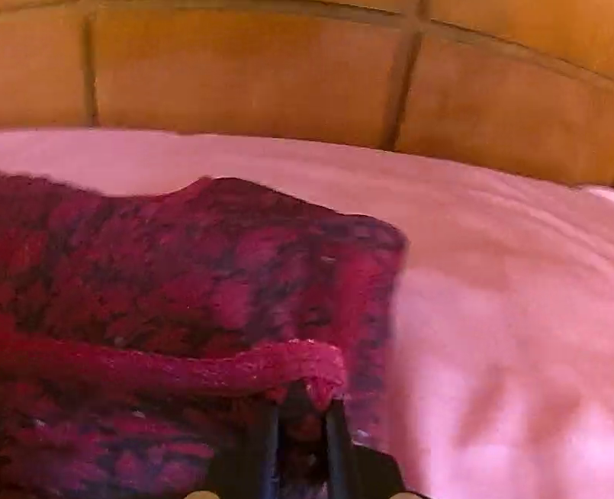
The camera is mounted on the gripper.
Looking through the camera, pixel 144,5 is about 18.0 inches away.
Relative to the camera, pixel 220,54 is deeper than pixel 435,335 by 8.7 inches.
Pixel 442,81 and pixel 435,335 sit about 14.2 inches from each other.
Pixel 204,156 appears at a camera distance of 18.8 inches.
